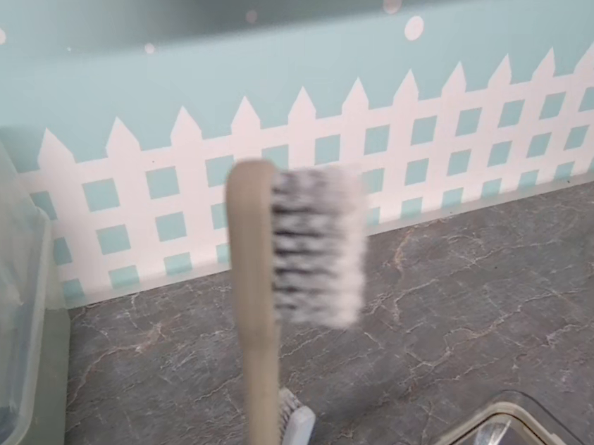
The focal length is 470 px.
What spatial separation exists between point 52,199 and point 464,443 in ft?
1.286

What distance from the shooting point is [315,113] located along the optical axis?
0.501 m

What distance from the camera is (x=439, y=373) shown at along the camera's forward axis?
16.03 inches

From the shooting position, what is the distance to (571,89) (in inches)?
24.35

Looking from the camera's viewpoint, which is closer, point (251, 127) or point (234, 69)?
point (234, 69)

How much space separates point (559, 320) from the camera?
46.1 cm

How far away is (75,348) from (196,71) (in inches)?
10.27

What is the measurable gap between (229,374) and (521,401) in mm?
230

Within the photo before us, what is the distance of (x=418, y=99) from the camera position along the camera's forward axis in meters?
0.541

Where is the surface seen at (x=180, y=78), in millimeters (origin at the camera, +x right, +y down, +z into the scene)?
(-107, -120, 431)

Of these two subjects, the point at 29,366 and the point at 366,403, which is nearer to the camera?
the point at 29,366

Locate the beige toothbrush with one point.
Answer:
[260, 322]

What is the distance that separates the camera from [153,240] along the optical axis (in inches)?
19.58

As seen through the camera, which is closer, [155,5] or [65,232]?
[155,5]

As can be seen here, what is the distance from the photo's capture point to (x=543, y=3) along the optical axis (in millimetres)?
536

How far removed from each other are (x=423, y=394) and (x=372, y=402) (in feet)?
0.142

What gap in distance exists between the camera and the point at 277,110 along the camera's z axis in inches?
19.03

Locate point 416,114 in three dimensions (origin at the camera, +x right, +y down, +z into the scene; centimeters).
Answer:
(13.0, -11.0, 55.0)
